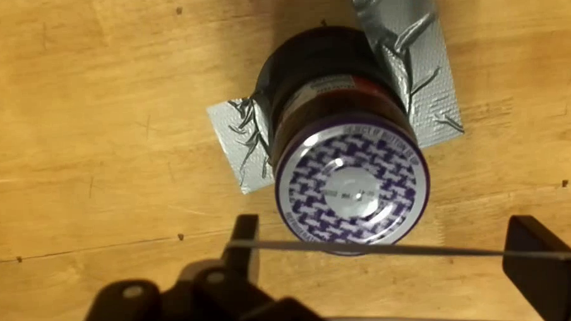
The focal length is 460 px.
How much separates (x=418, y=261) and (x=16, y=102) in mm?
317

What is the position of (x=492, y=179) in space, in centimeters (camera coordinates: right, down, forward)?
(15.1, 1.4, 33.3)

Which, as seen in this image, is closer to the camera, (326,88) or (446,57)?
(326,88)

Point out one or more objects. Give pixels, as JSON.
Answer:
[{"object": "rubber band", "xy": [458, 251]}]

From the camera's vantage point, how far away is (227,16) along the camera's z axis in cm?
29.2

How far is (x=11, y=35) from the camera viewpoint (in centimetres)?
30.2

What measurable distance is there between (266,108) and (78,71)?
0.13 meters

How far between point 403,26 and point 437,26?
0.83 inches

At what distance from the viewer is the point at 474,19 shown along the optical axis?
28.7 centimetres

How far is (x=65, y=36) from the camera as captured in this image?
0.30 metres

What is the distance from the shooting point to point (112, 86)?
1.029 ft

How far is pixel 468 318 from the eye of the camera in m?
0.39

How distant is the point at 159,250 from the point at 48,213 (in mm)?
87

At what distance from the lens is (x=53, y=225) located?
0.36m

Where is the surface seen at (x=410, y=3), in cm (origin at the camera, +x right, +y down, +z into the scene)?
(7.7, -9.6, 28.4)

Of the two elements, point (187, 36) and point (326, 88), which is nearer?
point (326, 88)

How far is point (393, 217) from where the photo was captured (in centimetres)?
19.5

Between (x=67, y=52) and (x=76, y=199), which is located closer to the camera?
(x=67, y=52)
